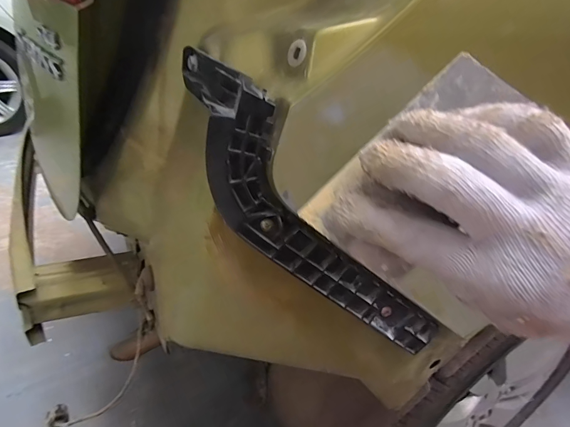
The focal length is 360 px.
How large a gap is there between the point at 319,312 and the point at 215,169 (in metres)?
0.156

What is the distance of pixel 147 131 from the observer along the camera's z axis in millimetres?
351

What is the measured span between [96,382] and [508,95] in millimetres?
1100

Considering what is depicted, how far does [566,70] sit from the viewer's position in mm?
844

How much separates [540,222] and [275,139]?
0.162 meters

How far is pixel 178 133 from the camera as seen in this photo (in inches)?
13.30

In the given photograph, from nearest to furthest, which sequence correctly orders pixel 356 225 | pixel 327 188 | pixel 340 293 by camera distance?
1. pixel 356 225
2. pixel 327 188
3. pixel 340 293

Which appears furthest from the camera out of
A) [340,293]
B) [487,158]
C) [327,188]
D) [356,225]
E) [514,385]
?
[514,385]

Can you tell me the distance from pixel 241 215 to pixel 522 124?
7.24 inches

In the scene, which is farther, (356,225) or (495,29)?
(495,29)

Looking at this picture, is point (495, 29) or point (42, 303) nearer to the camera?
point (42, 303)

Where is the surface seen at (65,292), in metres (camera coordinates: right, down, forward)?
(-0.311, 0.112, 0.513)

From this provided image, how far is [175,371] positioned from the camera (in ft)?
3.169

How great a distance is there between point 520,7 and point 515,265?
0.937 metres

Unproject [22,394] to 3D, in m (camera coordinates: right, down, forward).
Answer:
(-0.646, 0.445, 0.891)

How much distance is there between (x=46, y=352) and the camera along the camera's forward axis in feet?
3.308

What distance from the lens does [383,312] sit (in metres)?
0.343

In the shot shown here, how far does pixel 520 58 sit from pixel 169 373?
1.213 meters

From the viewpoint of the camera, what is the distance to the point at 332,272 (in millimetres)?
309

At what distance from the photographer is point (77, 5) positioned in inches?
10.56

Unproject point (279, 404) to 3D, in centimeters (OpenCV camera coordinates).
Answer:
(-1.0, 33.6, 63.6)

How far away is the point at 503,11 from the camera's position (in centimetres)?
86.9

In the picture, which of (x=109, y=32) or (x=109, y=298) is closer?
(x=109, y=32)
